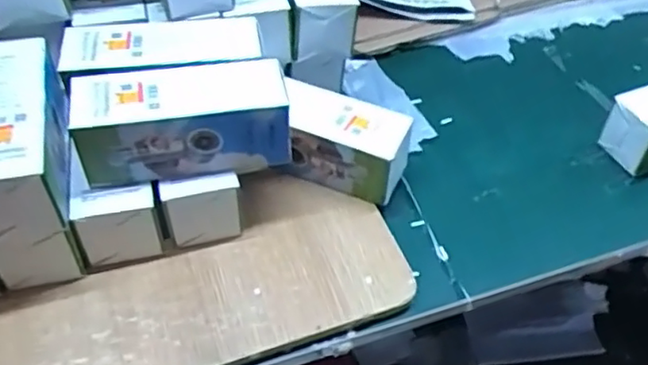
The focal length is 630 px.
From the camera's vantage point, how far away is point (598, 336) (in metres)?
1.40

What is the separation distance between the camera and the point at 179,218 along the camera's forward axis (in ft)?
1.93

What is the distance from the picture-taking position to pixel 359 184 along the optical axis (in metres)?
0.65

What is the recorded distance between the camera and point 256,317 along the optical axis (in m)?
0.56

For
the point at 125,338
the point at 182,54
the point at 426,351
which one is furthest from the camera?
the point at 426,351

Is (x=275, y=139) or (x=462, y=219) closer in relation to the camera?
(x=275, y=139)

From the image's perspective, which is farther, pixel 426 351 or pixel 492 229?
pixel 426 351

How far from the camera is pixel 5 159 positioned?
48.9cm

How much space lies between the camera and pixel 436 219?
0.68m

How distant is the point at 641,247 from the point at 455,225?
198mm

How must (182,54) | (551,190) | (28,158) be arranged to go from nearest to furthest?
(28,158)
(182,54)
(551,190)

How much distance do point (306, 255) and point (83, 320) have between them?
0.20m

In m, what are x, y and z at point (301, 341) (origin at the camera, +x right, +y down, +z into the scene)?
(-0.019, 0.139, 0.555)

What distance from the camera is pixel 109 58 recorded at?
0.59 m

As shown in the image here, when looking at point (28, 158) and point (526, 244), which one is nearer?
point (28, 158)

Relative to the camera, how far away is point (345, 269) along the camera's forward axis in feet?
1.99

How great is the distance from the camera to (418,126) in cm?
75.6

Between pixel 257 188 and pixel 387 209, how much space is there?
141 millimetres

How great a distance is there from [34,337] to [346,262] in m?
0.28

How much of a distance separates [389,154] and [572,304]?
101.9 cm

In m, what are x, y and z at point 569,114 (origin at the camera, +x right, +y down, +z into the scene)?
(0.318, -0.087, 0.796)

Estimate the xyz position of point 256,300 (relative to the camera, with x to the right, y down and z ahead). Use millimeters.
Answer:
(-61, 107, 577)

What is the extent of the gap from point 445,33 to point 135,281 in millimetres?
552
